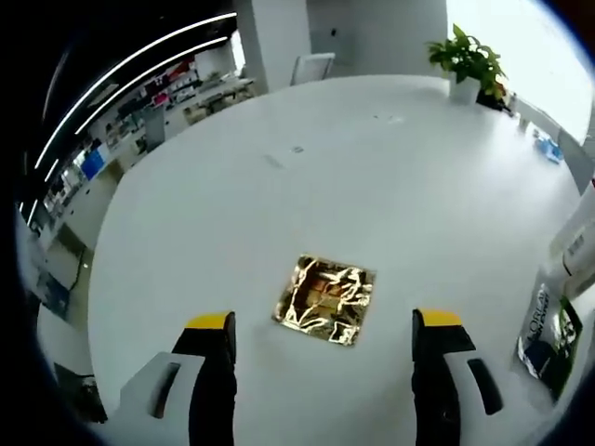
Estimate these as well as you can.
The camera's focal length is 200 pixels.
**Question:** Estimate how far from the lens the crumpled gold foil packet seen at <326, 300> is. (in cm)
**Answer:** 14.2

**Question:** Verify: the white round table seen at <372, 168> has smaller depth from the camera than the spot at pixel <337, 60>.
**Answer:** Yes.

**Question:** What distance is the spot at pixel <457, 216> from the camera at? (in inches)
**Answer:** 6.9

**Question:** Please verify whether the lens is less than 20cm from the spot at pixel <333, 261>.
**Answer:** Yes.

